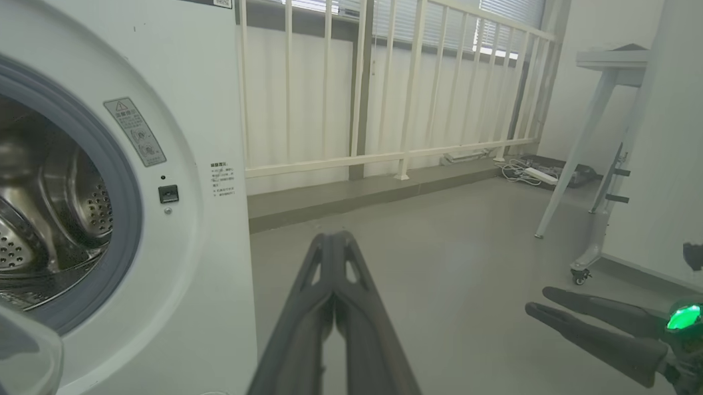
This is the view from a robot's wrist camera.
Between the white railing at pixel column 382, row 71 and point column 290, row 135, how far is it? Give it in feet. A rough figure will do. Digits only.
2
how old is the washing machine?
Can't tell its age from the photo.
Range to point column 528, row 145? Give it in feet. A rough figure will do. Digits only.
8
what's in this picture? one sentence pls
A robot gripper points into a room with a grey floor, with an open front-load washing machine on the left, a white railing along the back, and another dark gripper with a green light on the right.
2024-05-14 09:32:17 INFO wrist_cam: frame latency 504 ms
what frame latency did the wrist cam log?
It logged 504 ms.
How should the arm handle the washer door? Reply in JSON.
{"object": "washer door", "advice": "push it gently along its hinge arc, check the drum opening is clear first, and stop if resistance rises before it latches"}
